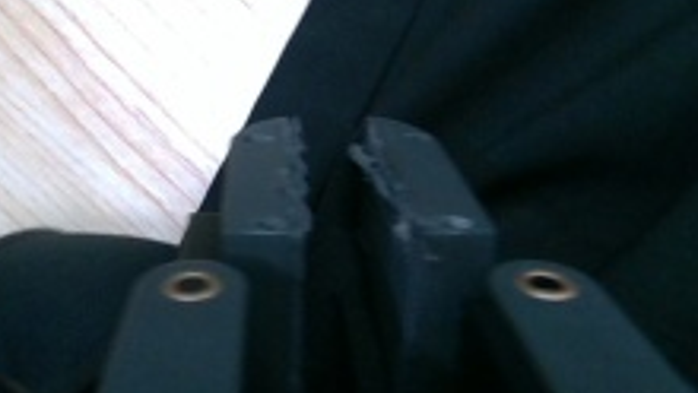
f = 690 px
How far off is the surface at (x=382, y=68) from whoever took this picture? 106 mm
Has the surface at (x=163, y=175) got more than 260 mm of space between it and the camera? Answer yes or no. No
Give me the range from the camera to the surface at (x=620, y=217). 97 mm
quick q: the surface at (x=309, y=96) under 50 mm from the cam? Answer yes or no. No
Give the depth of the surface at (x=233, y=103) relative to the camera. 123 mm
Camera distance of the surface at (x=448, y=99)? 102 mm
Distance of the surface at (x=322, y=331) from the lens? 90 mm
